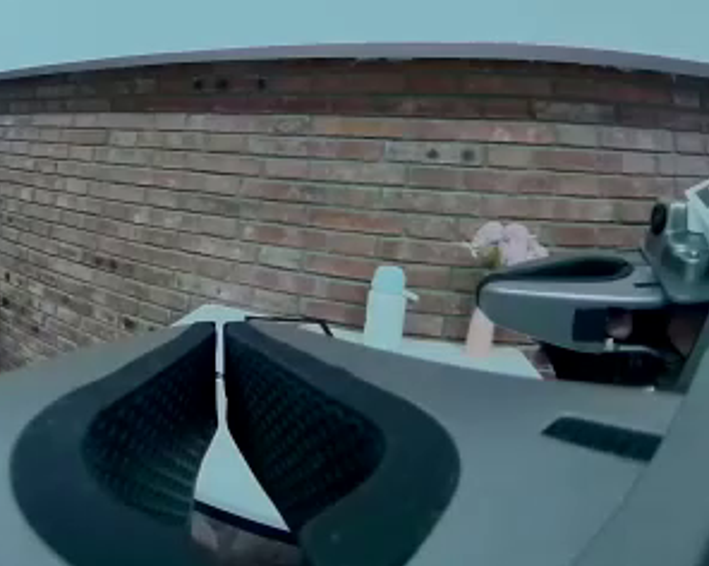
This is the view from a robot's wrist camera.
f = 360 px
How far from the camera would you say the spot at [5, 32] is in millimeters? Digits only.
667
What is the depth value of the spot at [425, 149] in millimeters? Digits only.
866
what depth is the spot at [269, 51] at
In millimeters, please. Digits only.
720
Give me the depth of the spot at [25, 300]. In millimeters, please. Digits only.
1040
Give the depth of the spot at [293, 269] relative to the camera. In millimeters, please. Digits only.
941
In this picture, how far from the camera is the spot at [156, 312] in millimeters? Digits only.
995
